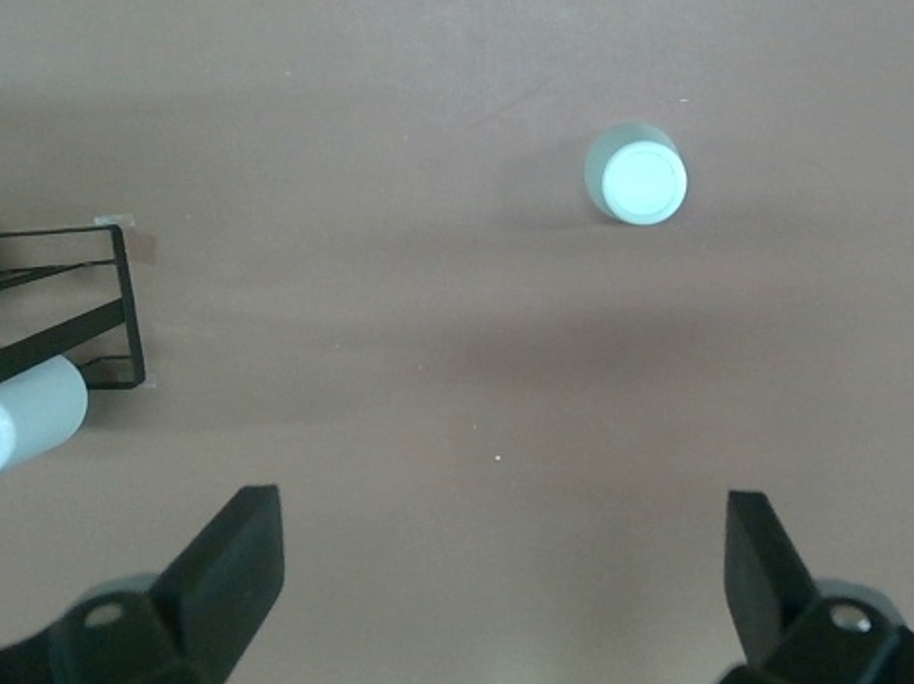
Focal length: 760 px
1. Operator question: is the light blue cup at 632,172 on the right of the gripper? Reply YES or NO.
YES.
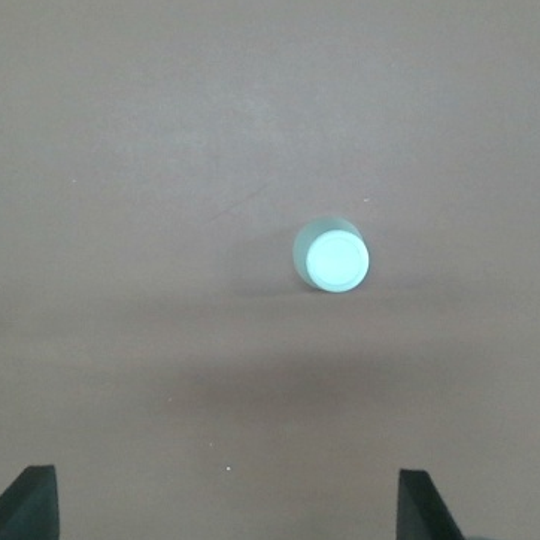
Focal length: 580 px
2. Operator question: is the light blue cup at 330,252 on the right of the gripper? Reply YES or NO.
YES.
